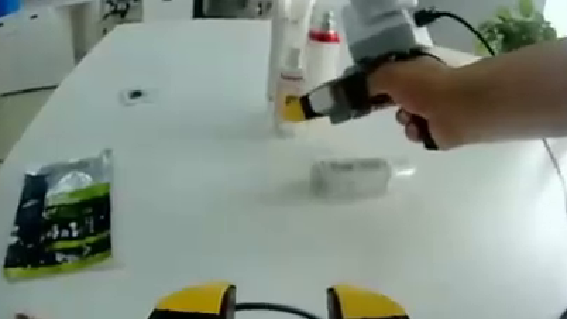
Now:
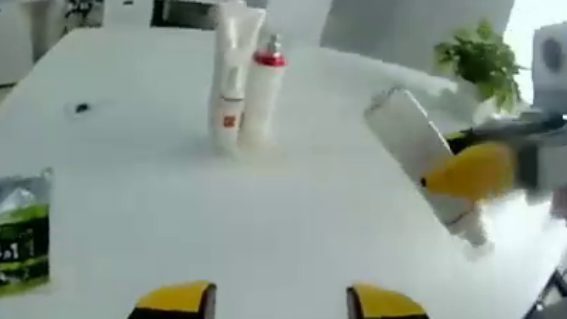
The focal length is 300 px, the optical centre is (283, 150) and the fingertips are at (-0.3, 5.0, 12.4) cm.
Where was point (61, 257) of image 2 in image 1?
[123, 234]
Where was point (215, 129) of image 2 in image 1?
[275, 109]
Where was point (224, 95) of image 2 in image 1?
[285, 74]
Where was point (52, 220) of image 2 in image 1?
[114, 198]
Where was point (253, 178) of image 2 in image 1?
[312, 157]
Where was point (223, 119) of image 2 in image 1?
[284, 98]
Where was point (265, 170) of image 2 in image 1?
[324, 149]
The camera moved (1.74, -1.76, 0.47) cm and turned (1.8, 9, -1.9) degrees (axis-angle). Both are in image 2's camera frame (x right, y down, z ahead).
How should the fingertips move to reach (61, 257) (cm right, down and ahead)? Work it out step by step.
In image 1: (123, 234)
Lens distortion: too large to triangulate
Estimated depth ≈ 19.5 cm
Right of the camera ≈ -19.2 cm
Down from the camera ≈ 9.2 cm
Offset = (right, down, depth) - fingertips = (-19.2, 9.2, 19.5) - (-0.3, 5.0, 12.4) = (-18.9, 4.2, 7.1) cm
Would the fingertips close on that exact spot? no
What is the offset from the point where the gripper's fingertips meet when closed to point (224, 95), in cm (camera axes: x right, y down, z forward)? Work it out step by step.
In image 1: (285, 74)
Lens distortion: small
Corrected for the turn = (285, 74) rotated by (-1.8, -9, 1.9) degrees = (240, 83)
Shift in x = 240 - 224 = 16 px
Pixels from centre = 240 - 283 = -43 px
Depth = (focal length · move right - pixels from centre · move ahead) / shift = (300 · 1.74 - (-43) · 0.47) / 16 = (522 - (-20.21)) / 16 = 542.21 / 16 = 33.9 cm
Right of the camera ≈ -6.7 cm
Down from the camera ≈ -6.5 cm
Offset = (right, down, depth) - fingertips = (-6.7, -6.5, 33.9) - (-0.3, 5.0, 12.4) = (-6.4, -11.5, 21.5) cm
Would the fingertips close on that exact spot? no
